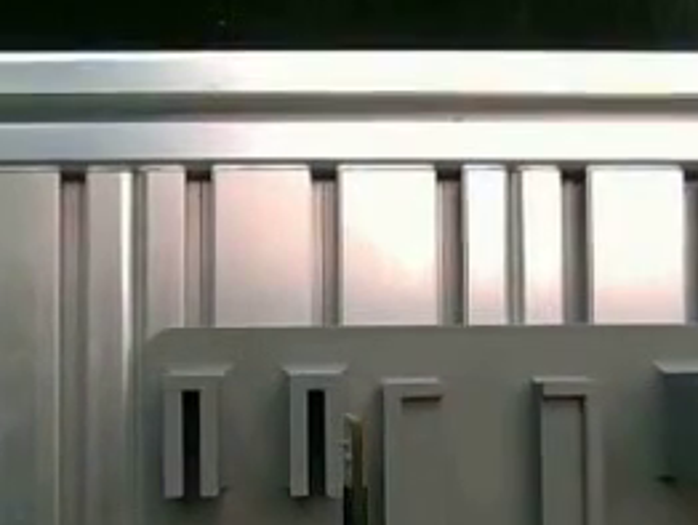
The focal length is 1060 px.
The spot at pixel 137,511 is 0 inches above the table.
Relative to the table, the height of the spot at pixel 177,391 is 1 inch.
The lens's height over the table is 13 inches.
